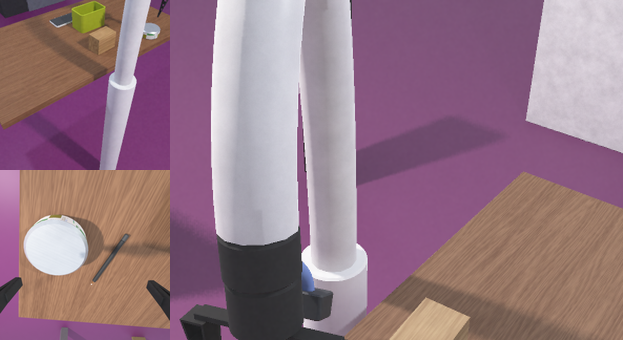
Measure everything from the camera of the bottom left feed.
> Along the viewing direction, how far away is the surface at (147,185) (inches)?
Roughly 6.0 in.
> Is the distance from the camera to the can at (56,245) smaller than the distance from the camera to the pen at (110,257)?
Yes.
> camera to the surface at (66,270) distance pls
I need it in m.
Roughly 0.169 m.
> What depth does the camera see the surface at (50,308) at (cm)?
Roughly 26.6 cm.
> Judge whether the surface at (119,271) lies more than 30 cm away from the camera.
No.
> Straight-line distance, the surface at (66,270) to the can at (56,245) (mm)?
Roughly 42 mm.
